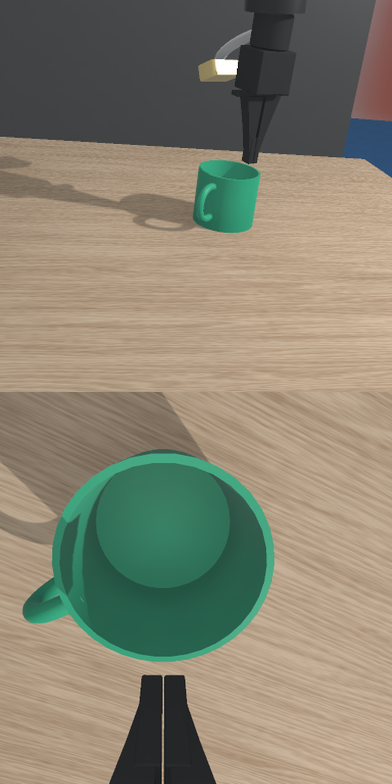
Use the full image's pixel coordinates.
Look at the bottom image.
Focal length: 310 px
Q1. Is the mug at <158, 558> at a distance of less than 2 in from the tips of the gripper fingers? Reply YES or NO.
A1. NO

